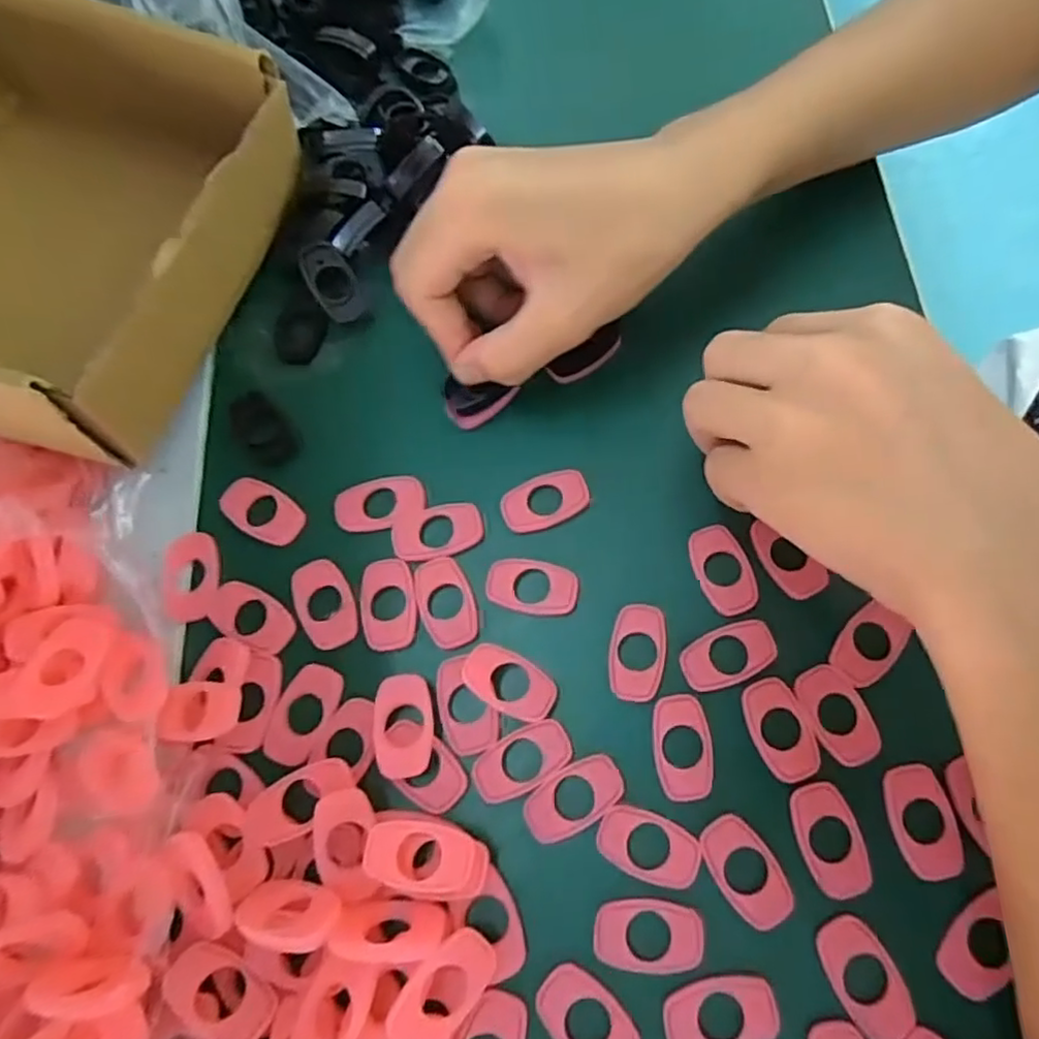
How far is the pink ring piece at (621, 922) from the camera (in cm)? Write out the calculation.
Opposite edges: (594, 936), (705, 937)
Real size ~ 3.3 cm
Size in the image = sqrt((705 - 594)**2 + (937 - 936)**2) = 111 px
Focal length ~ 680 px
Depth = focal length * real size / size in the image = 680 * 3.3 / 111 = 20.2 cm
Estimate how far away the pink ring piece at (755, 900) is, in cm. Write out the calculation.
Opposite edges: (713, 821), (781, 923)
Real size ~ 3.8 cm
Size in the image = sqrt((781 - 713)**2 + (923 - 821)**2) = 123 px
Depth = focal length * real size / size in the image = 680 * 3.8 / 123 = 21.0 cm
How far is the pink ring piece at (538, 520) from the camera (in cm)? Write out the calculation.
Opposite edges: (502, 518), (587, 484)
Real size ~ 3.4 cm
Size in the image = sqrt((587 - 502)**2 + (518 - 484)**2) = 92 px
Depth = focal length * real size / size in the image = 680 * 3.4 / 92 = 25.1 cm
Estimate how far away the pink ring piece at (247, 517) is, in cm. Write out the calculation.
Opposite edges: (226, 489), (299, 534)
Real size ~ 3.2 cm
Size in the image = sqrt((299 - 226)**2 + (534 - 489)**2) = 86 px
Depth = focal length * real size / size in the image = 680 * 3.2 / 86 = 25.3 cm
